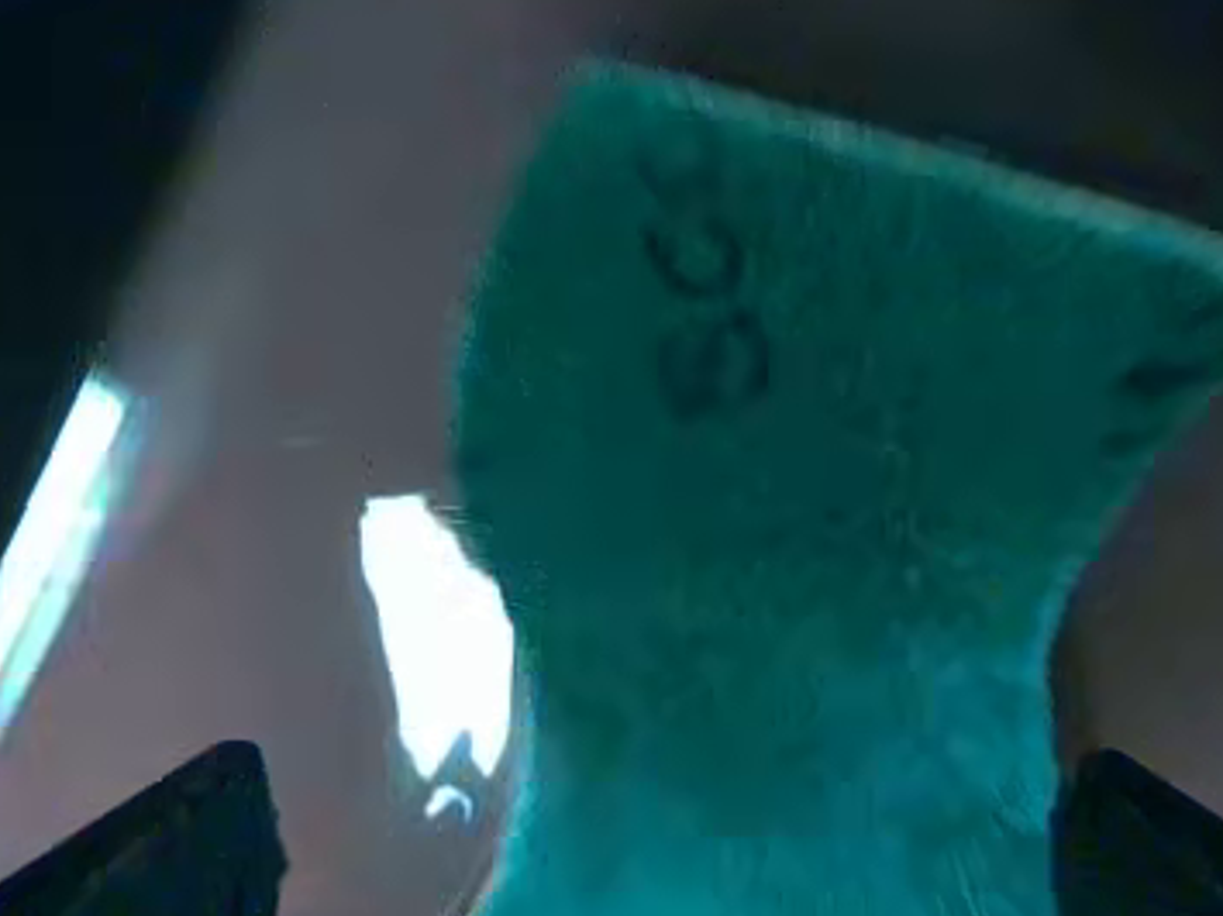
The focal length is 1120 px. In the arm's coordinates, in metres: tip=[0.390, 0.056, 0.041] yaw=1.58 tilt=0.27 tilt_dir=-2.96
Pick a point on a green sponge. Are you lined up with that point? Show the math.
Green sponge: at (845, 352)
Where the gripper would land: (667, 712)
Error right in the image: about 0.016 m
Error up in the image: about 0.038 m
Image right, in the arm's axes = (cos(yaw), sin(yaw)) = (cos(1.58), sin(1.58)) = (-0.009, 1.000)
Image up, in the arm's axes = (-sin(yaw), cos(yaw)) = (-1.000, -0.009)
Move = error right * image right + error up * image up = 0.016 * (-0.009, 1.000) + 0.038 * (-1.000, -0.009) = (-0.038, 0.016) m
Goal = tip + move = (0.390, 0.056) + (-0.038, 0.016) = (0.352, 0.072) m
Distance to move = sqrt((-0.038)^2 + 0.016^2) = 0.041 m
Lined up (within 0.02 m)? 0.041 >= 0.02, so no
